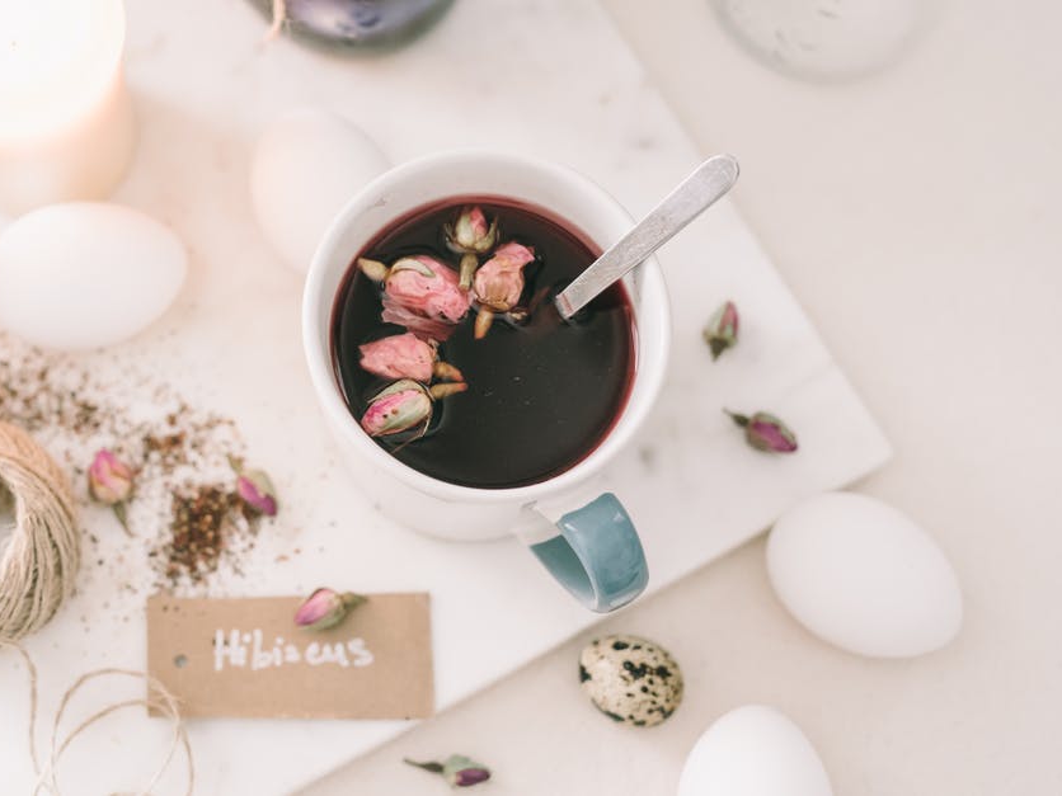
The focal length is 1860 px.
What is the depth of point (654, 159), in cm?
53.3
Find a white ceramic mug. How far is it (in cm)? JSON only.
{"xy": [527, 509], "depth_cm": 44.3}
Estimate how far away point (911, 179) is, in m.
0.550
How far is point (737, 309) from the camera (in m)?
0.522
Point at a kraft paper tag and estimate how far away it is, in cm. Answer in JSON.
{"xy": [291, 658], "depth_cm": 49.9}
